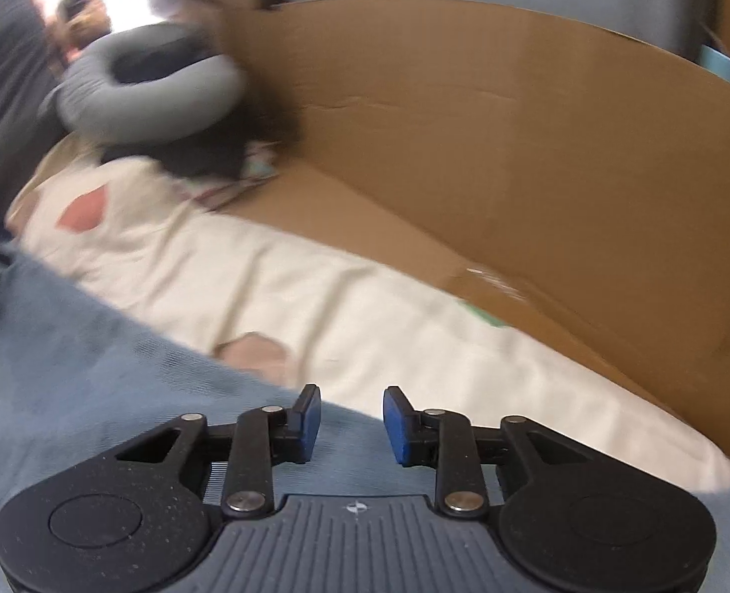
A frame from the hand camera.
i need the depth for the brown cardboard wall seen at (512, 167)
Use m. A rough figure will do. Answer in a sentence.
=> The camera sees the brown cardboard wall seen at (512, 167) at a depth of 0.24 m.
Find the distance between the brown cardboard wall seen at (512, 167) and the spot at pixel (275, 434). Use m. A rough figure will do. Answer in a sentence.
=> The actual distance between the brown cardboard wall seen at (512, 167) and the spot at pixel (275, 434) is close to 0.23 m.
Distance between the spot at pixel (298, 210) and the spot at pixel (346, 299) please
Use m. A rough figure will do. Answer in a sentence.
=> As the crow flies, the spot at pixel (298, 210) to the spot at pixel (346, 299) is 0.18 m.
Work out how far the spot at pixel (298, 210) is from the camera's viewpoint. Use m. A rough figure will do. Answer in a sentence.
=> The camera sees the spot at pixel (298, 210) at a depth of 0.40 m.
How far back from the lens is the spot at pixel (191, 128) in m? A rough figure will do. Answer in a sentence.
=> Looking through the camera, the spot at pixel (191, 128) is about 0.38 m away.
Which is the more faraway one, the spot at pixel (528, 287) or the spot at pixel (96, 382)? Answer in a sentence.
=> Between the spot at pixel (528, 287) and the spot at pixel (96, 382), the greater distance from the camera belongs to the spot at pixel (528, 287).
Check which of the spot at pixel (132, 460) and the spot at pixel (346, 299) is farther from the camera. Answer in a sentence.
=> Of the spot at pixel (132, 460) and the spot at pixel (346, 299), the one sitting further away is the spot at pixel (346, 299).
